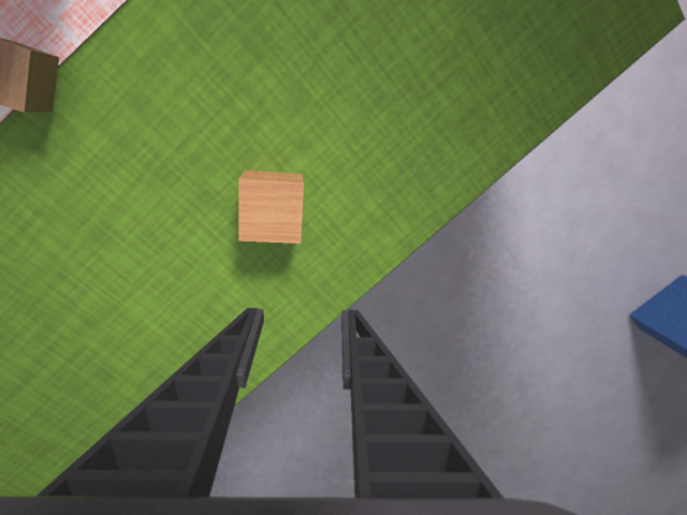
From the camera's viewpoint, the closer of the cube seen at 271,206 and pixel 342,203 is the cube seen at 271,206.
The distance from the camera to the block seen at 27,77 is 21 centimetres.
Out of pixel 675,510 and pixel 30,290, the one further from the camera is pixel 675,510.
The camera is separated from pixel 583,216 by 106 centimetres.
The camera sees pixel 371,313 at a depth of 108 centimetres.
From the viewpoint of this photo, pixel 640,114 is 99 centimetres away.
